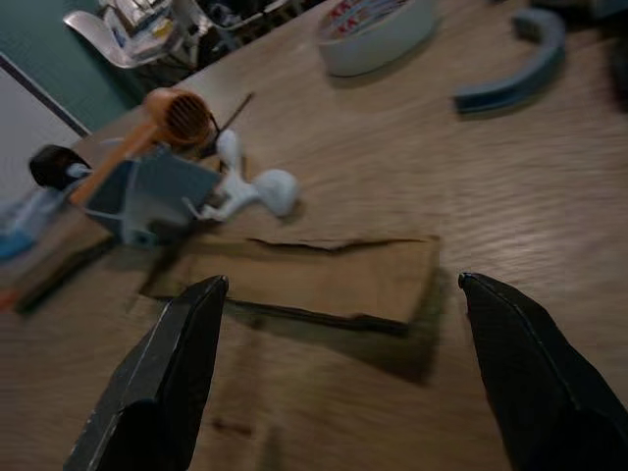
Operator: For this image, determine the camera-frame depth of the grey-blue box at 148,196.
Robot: I'd say 230 millimeters.
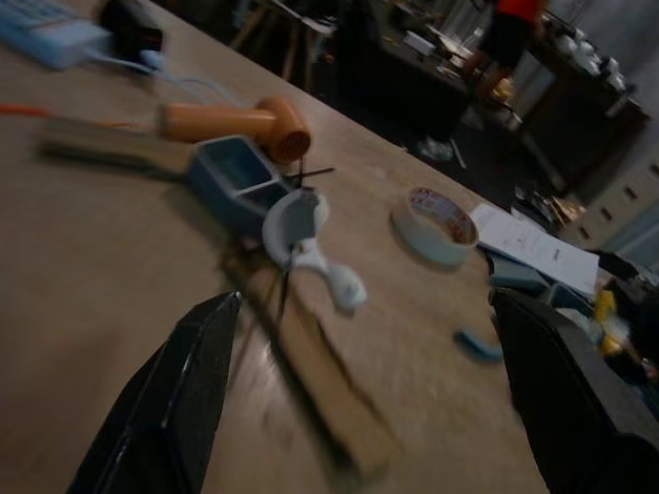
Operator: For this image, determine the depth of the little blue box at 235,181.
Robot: I'd say 376 millimeters.
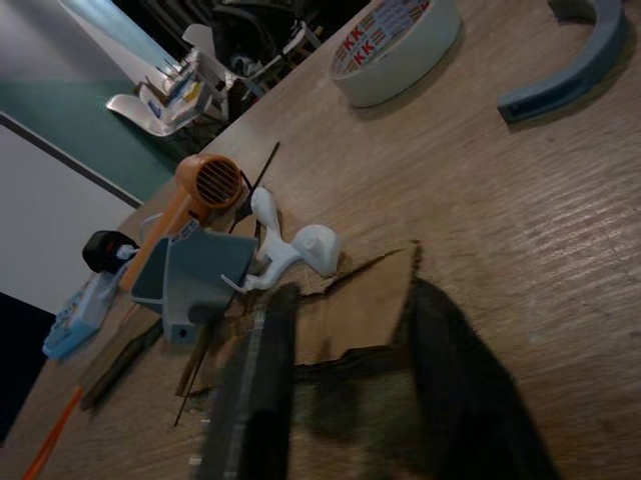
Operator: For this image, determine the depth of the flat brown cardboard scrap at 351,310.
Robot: I'd say 169 millimeters.
